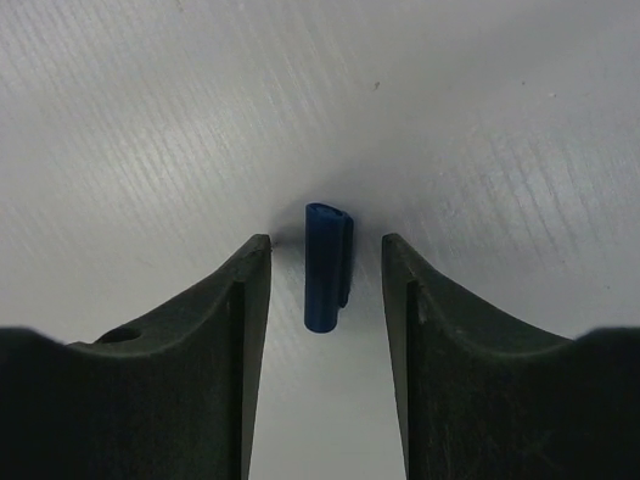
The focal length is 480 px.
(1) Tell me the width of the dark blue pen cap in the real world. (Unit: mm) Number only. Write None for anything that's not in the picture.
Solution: 15
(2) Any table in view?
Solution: yes
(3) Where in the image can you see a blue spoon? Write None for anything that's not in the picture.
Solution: None
